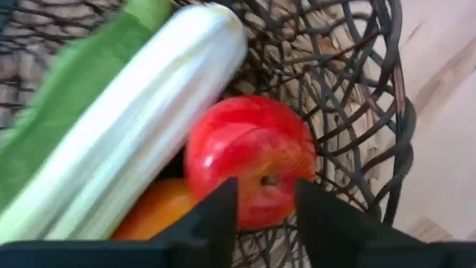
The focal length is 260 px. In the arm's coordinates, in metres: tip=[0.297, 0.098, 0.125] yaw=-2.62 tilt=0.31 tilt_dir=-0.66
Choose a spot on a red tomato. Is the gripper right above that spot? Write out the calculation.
Red tomato: at (250, 159)
Going straight down, the gripper lands at: (272, 157)
Offset right in the picture ≈ -0.012 m
Offset up in the picture ≈ 0.008 m
Picture right, in the arm's axes = (cos(yaw), sin(yaw)) = (cos(-2.62), sin(-2.62)) = (-0.867, -0.498)
Picture up, in the arm's axes = (-sin(yaw), cos(yaw)) = (0.498, -0.867)
Move = offset right · picture right + offset up · picture up = -0.012 · (-0.867, -0.498) + 0.008 · (0.498, -0.867) = (0.014, -0.001) m
Target = tip + move = (0.297, 0.098) + (0.014, -0.001) = (0.311, 0.097) m
Length of the move = √(0.014² + (-0.001)²) = 0.014 m
Lined up (within 0.02 m)? 0.014 < 0.02, so yes
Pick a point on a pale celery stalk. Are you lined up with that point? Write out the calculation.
Pale celery stalk: at (125, 134)
Going straight down, the gripper lands at: (272, 157)
Offset right in the picture ≈ -0.084 m
Offset up in the picture ≈ 0.022 m
Picture right, in the arm's axes = (cos(yaw), sin(yaw)) = (cos(-2.62), sin(-2.62)) = (-0.867, -0.498)
Picture up, in the arm's axes = (-sin(yaw), cos(yaw)) = (0.498, -0.867)
Move = offset right · picture right + offset up · picture up = -0.084 · (-0.867, -0.498) + 0.022 · (0.498, -0.867) = (0.084, 0.023) m
Target = tip + move = (0.297, 0.098) + (0.084, 0.023) = (0.381, 0.121) m
Length of the move = √(0.084² + 0.023²) = 0.087 m
Lined up (within 0.02 m)? 0.087 ≥ 0.02, so no
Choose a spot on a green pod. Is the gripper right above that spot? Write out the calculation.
Green pod: at (61, 93)
Going straight down, the gripper lands at: (272, 157)
Offset right in the picture ≈ -0.127 m
Offset up in the picture ≈ 0.048 m
Picture right, in the arm's axes = (cos(yaw), sin(yaw)) = (cos(-2.62), sin(-2.62)) = (-0.867, -0.498)
Picture up, in the arm's axes = (-sin(yaw), cos(yaw)) = (0.498, -0.867)
Move = offset right · picture right + offset up · picture up = -0.127 · (-0.867, -0.498) + 0.048 · (0.498, -0.867) = (0.134, 0.022) m
Target = tip + move = (0.297, 0.098) + (0.134, 0.022) = (0.431, 0.120) m
Length of the move = √(0.134² + 0.022²) = 0.136 m
Lined up (within 0.02 m)? 0.136 ≥ 0.02, so no
